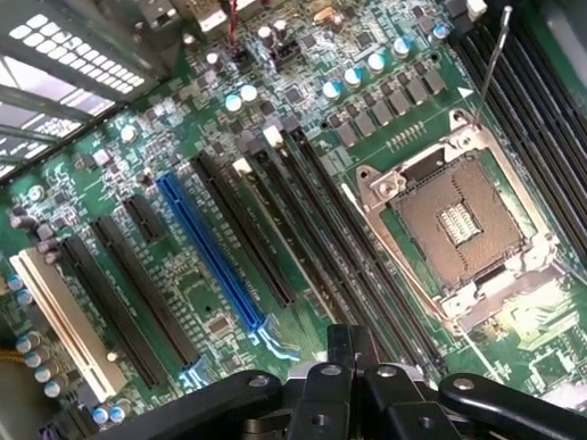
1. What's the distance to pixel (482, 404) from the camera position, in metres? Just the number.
0.095
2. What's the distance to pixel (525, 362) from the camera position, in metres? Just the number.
0.230
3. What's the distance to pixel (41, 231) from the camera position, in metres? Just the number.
0.240
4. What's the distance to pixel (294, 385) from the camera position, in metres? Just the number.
0.112
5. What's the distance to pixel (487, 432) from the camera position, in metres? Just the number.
0.097
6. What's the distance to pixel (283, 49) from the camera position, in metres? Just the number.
0.219
